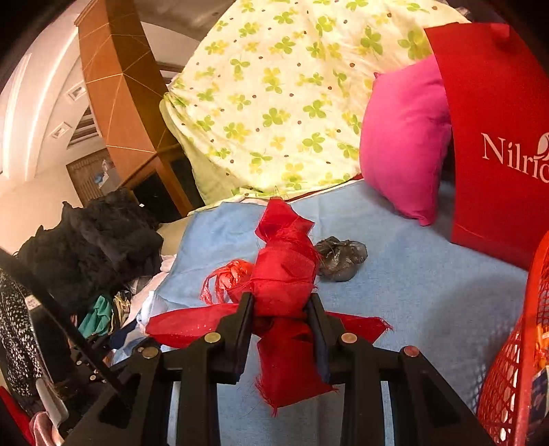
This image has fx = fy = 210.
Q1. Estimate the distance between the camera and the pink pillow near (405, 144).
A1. About 31.1 centimeters

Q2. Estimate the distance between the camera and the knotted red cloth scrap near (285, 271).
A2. About 11.2 centimeters

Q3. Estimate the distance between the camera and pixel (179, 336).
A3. About 11.8 centimeters

